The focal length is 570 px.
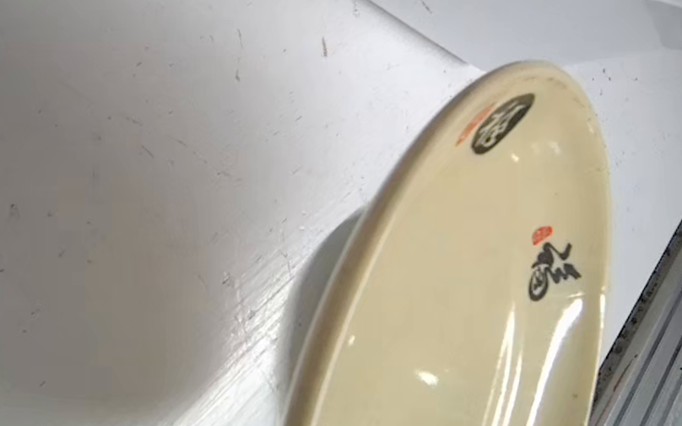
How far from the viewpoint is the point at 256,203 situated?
0.239 metres

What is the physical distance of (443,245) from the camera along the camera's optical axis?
14.2 centimetres

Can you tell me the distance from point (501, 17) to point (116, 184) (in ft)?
0.563

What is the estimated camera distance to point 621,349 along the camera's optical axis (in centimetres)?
47.0

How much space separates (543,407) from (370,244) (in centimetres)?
13.4

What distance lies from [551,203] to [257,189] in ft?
0.384

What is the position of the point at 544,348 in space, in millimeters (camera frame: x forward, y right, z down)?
(193, 63, 40)

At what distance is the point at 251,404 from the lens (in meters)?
0.238

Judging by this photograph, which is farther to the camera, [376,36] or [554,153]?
[376,36]

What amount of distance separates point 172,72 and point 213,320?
93 mm

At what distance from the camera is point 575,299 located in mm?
193

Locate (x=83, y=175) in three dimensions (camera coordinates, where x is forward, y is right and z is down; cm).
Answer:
(19.0, -9.1, -1.2)

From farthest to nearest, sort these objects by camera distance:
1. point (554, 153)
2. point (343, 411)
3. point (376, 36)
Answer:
point (376, 36), point (554, 153), point (343, 411)

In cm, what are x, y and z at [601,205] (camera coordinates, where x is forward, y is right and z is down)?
(18.3, 7.7, -0.3)

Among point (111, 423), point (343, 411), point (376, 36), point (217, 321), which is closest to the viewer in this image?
point (343, 411)

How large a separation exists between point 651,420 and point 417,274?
44.3cm

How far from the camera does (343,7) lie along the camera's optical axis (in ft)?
0.891

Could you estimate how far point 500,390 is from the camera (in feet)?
0.605

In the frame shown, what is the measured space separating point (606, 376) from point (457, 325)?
0.349 meters

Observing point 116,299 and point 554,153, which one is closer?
point 554,153

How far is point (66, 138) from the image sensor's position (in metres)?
0.186

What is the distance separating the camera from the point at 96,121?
0.192m
